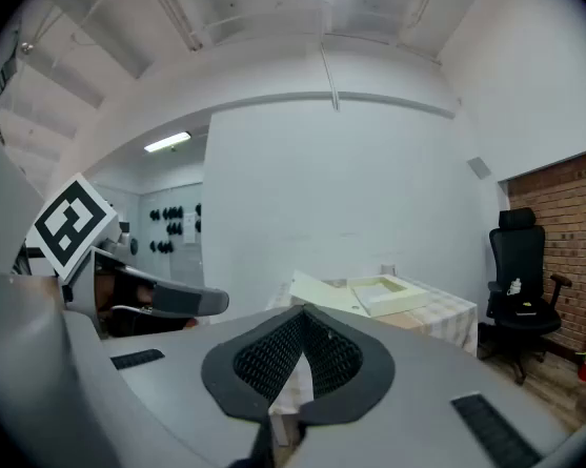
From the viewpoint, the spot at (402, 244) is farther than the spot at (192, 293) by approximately 82.0cm.
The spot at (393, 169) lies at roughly 94.9cm from the camera.
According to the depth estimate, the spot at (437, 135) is 91.2cm from the camera.
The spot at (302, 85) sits 96.7cm from the camera.
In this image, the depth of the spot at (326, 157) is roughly 99.5cm.
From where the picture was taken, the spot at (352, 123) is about 98.2cm away.
